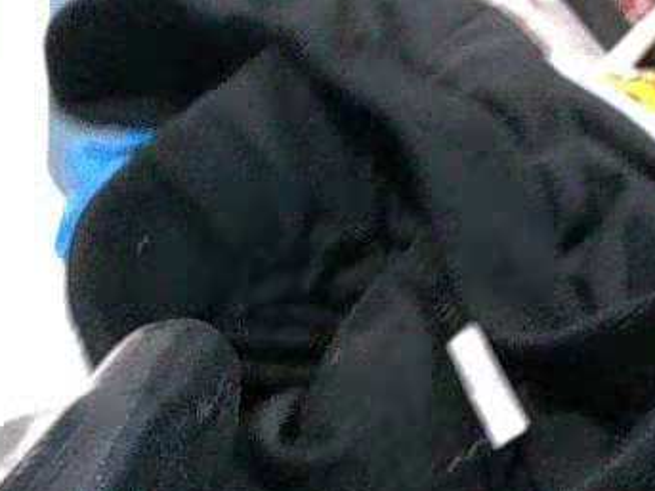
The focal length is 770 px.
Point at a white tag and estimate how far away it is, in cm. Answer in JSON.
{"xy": [485, 386], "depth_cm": 19.2}
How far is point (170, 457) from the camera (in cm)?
7.7
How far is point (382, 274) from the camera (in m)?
0.20
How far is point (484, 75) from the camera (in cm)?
22.7
